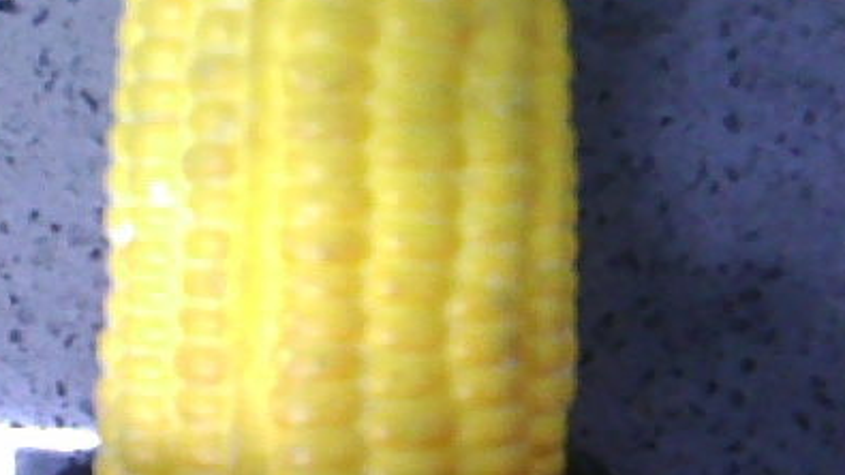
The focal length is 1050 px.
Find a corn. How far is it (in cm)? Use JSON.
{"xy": [339, 345], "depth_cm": 8.4}
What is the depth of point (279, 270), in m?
0.09
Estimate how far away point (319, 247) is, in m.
0.08
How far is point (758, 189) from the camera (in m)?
0.14
